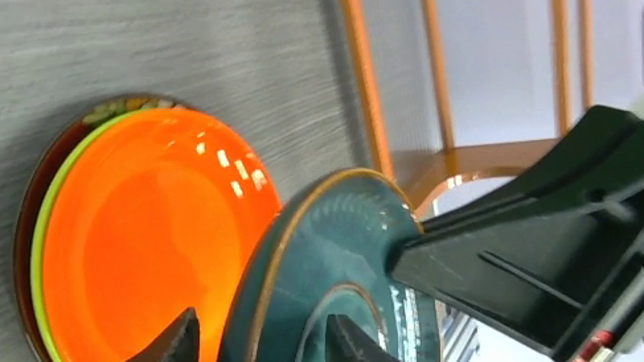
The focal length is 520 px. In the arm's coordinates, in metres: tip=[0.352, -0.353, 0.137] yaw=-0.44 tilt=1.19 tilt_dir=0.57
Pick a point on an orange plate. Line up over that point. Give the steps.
Orange plate: at (165, 206)
Going straight down, the gripper lands at: (266, 320)
Gap right in the picture ≈ 0.058 m, ignoring height (the point only appears left of the landing spot because of the viewpoint)
Gap up in the picture ≈ 0.046 m
Picture right, in the arm's axes = (cos(yaw), sin(yaw)) = (cos(-0.44), sin(-0.44)) = (0.905, -0.426)
Picture up, in the arm's axes = (-sin(yaw), cos(yaw)) = (0.426, 0.905)
Move = gap right × picture right + gap up × picture up = 0.058 × (0.905, -0.426) + 0.046 × (0.426, 0.905) = (0.072, 0.017) m
Goal = tip + move = (0.352, -0.353) + (0.072, 0.017) = (0.424, -0.336) m
Length of the move = √(0.072² + 0.017²) = 0.074 m
Already lined up (within 0.02 m)? 0.074 ≥ 0.02, so no
